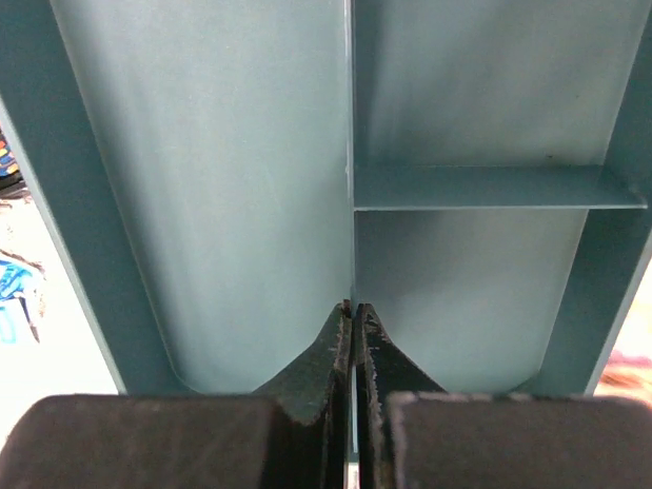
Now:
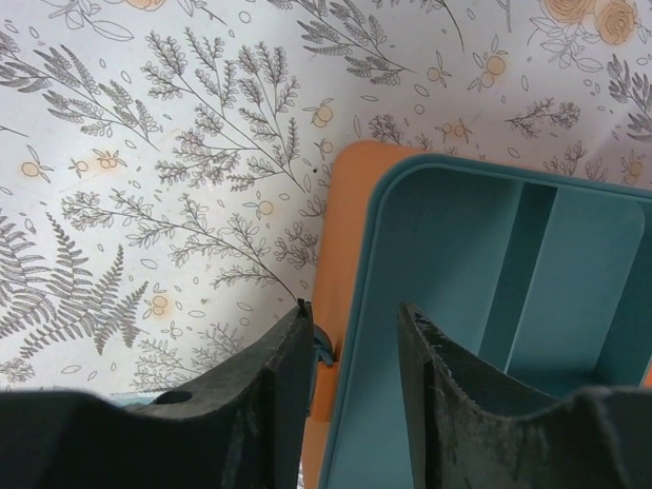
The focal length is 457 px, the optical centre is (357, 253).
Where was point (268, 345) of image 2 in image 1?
on the gripper
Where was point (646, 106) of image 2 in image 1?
out of view
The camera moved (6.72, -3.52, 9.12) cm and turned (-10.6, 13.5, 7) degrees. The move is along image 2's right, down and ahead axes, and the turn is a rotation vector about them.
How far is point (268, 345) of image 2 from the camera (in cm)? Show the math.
Same point in image 1: it moves with the camera, so can't triangulate
Estimated depth ≈ 10.3 cm
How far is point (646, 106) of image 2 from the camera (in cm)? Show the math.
Same point in image 1: out of view, so can't triangulate
Estimated depth ≈ 32.3 cm
